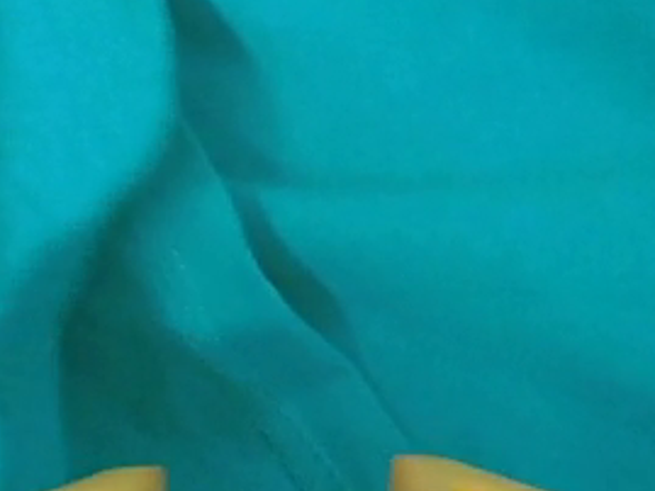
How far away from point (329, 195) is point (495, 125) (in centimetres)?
3.2

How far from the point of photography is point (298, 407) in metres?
0.144

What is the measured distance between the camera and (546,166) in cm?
16.2

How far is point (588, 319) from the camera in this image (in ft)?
0.510

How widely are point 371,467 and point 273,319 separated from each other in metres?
0.026

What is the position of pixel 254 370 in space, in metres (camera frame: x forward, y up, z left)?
(0.143, -0.018, 0.011)

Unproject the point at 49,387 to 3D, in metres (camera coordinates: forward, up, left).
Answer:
(0.135, -0.020, 0.039)

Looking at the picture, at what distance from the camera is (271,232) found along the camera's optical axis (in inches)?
6.02

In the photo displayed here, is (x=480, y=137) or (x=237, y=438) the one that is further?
(x=480, y=137)

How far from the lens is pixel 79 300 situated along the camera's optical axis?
0.142 meters

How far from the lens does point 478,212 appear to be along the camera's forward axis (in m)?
0.158

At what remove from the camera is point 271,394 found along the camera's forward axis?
0.144 metres

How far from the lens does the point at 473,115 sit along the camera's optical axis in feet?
0.535

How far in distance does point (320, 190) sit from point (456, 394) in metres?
0.038

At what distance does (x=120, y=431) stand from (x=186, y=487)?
1.2 cm

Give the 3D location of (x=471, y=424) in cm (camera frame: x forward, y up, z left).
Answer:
(14.9, -2.7, -2.2)

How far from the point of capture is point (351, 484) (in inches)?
5.62

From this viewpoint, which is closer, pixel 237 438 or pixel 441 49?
pixel 237 438

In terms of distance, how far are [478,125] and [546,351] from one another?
0.128 ft

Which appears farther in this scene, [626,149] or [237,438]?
[626,149]

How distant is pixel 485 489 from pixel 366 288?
6.9 centimetres
